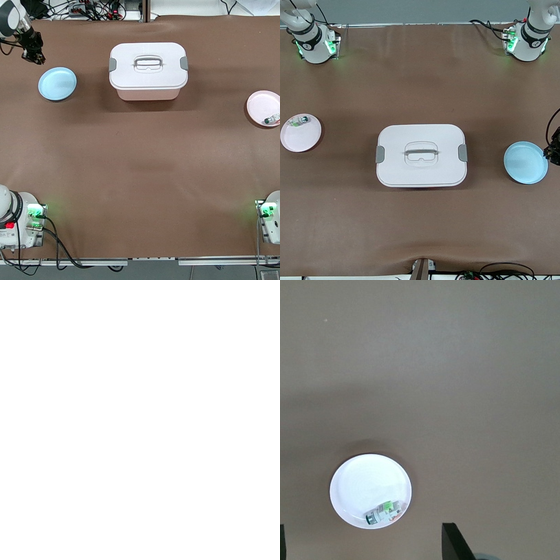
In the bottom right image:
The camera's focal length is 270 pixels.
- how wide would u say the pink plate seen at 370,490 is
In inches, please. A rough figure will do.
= 7
